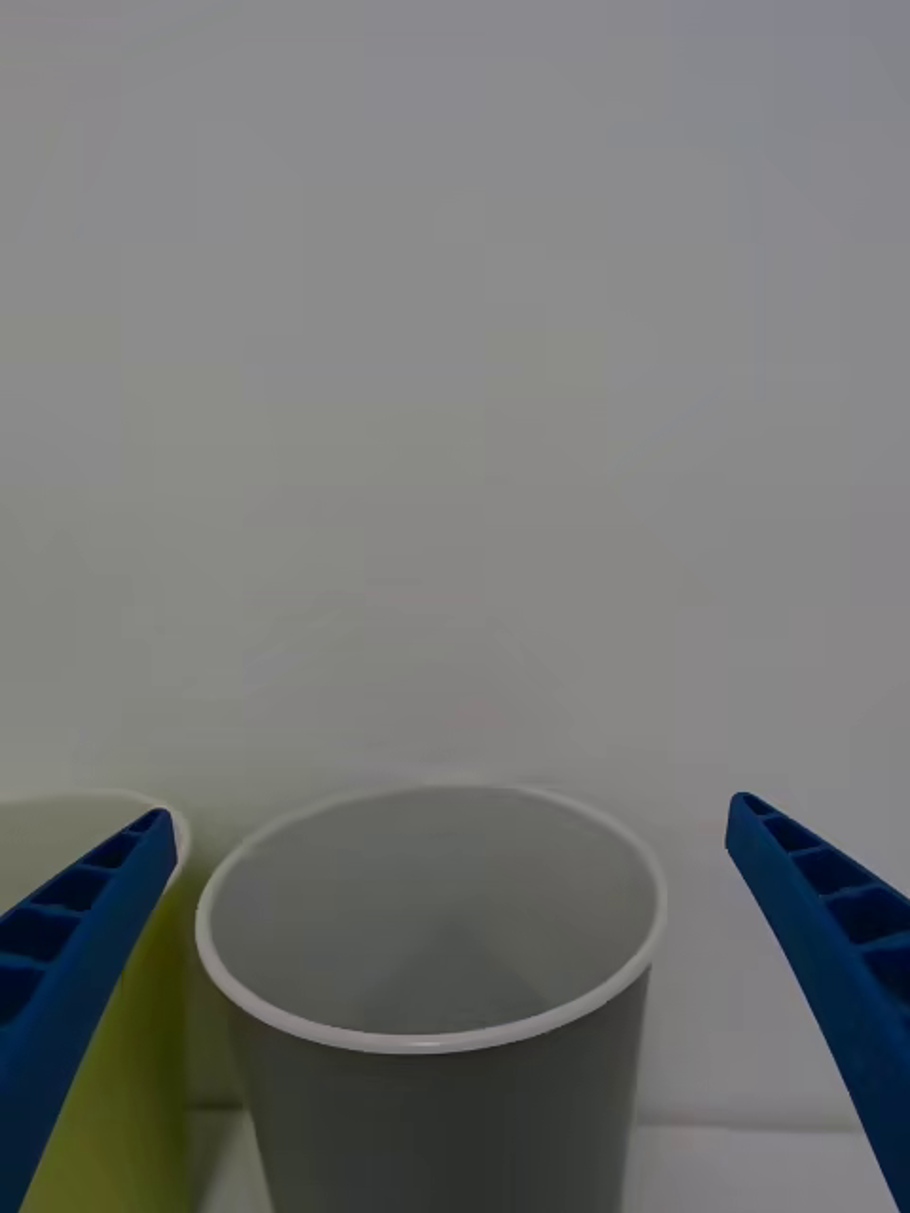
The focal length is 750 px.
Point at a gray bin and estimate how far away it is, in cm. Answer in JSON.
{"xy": [435, 1062], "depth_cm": 24.3}
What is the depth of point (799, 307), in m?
0.372
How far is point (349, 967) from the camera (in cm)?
42.1
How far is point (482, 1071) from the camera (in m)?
0.247
